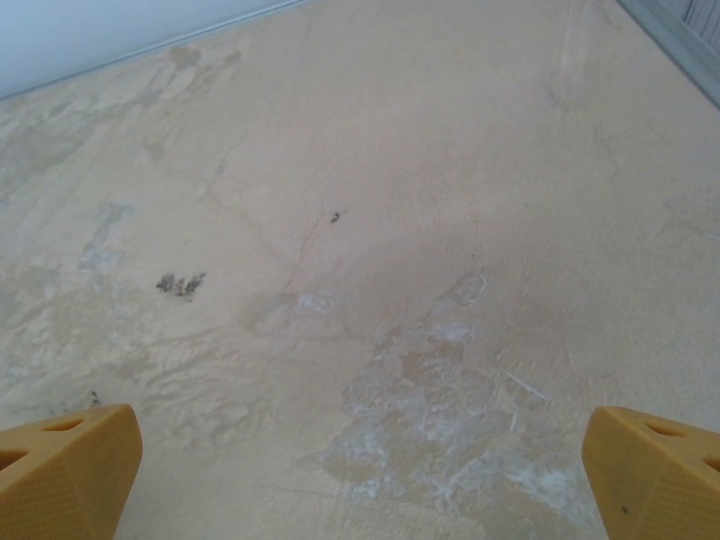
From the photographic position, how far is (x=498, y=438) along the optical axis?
0.598ft

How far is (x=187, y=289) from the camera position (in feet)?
0.85

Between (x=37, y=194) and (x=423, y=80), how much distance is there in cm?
30.4

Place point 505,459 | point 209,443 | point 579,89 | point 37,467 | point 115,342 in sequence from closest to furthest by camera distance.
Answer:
1. point 37,467
2. point 505,459
3. point 209,443
4. point 115,342
5. point 579,89

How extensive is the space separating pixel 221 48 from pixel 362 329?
305 mm

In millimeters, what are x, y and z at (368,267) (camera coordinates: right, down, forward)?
(6, 0, 239)

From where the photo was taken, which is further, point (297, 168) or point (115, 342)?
point (297, 168)

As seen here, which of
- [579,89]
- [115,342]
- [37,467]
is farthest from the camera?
[579,89]

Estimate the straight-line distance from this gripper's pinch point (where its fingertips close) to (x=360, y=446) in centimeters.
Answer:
10.8

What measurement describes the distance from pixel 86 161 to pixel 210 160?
11.5 centimetres

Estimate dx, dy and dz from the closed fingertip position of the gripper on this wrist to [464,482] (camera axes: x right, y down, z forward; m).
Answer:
(0.042, 0.052, 0.083)

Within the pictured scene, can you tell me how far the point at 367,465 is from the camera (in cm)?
18.8

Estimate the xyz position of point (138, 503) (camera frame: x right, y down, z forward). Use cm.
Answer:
(-10.0, 10.8, 20.1)

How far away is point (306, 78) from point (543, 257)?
226mm

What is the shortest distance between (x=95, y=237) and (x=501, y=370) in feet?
0.89

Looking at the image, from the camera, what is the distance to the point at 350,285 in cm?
23.6

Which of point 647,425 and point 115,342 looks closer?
point 647,425

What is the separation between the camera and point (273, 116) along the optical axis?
0.32m

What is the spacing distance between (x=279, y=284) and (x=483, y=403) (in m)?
0.12

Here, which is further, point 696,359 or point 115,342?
point 115,342

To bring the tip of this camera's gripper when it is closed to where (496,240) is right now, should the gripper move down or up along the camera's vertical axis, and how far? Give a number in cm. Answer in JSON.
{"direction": "up", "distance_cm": 4.8}

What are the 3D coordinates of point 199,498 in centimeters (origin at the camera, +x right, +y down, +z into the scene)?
(-7.0, 10.3, 19.6)

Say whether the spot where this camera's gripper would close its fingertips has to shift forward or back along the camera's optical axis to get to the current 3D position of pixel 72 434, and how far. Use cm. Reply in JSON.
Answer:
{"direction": "back", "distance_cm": 1.7}

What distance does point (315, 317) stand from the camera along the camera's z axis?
0.755 ft

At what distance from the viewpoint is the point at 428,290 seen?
0.733 ft

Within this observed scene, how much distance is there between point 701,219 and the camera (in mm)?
211

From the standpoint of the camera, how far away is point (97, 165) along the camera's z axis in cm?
34.1
